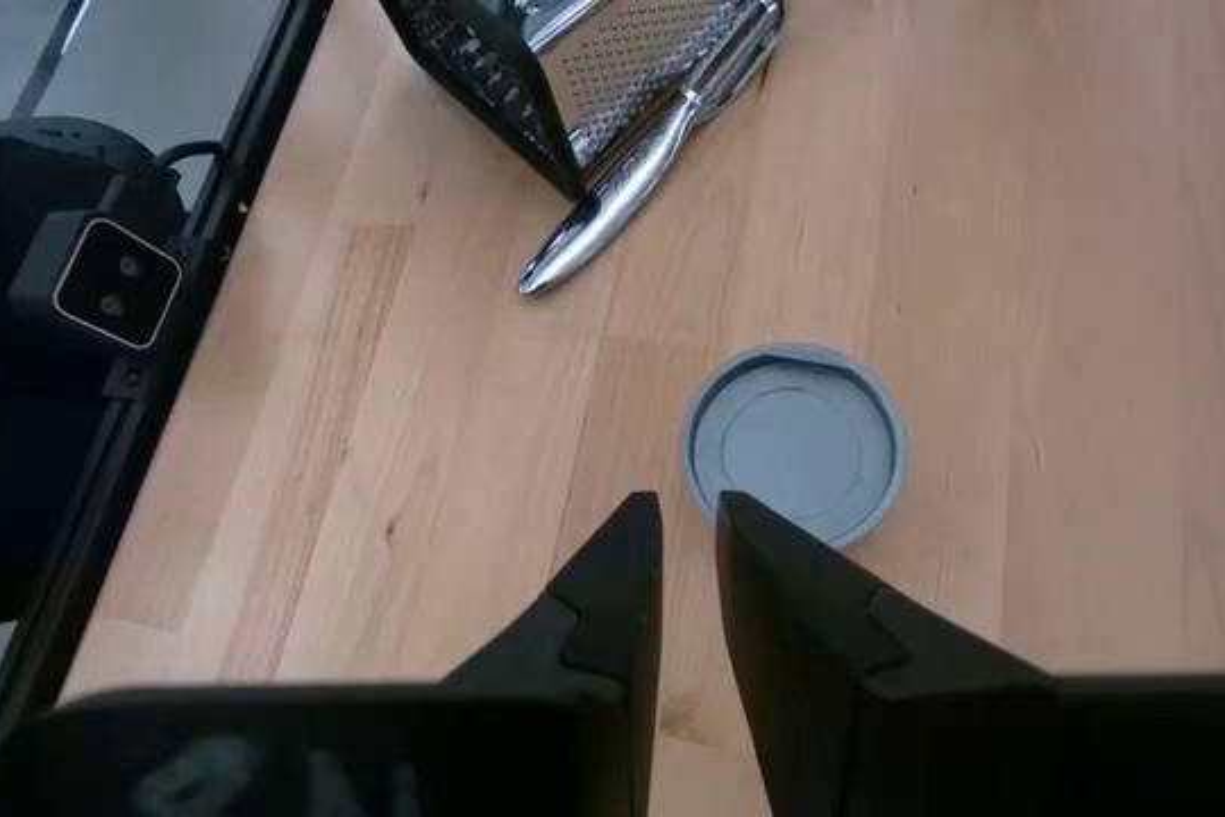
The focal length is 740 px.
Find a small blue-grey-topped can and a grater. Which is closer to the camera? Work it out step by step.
Small blue-grey-topped can: pixel (792, 423), depth ≈ 22.2 cm
Grater: pixel (561, 69), depth ≈ 24.9 cm
Comparison: 22.2 < 24.9
Answer: small blue-grey-topped can
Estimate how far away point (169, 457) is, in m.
0.309
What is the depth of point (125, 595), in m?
0.292
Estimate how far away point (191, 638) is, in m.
0.278
